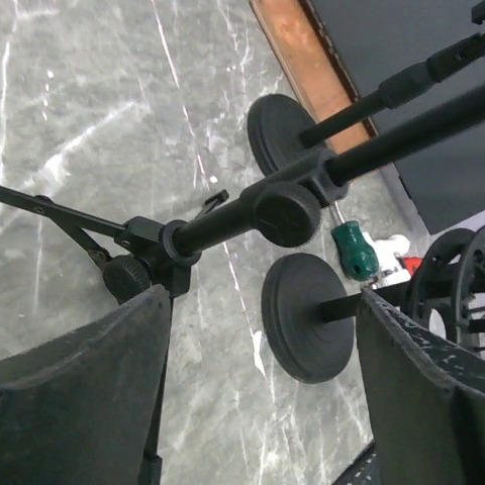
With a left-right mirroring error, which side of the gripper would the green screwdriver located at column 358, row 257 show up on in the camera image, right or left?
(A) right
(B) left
(B) left
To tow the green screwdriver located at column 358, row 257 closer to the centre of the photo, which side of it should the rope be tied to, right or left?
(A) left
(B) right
(A) left
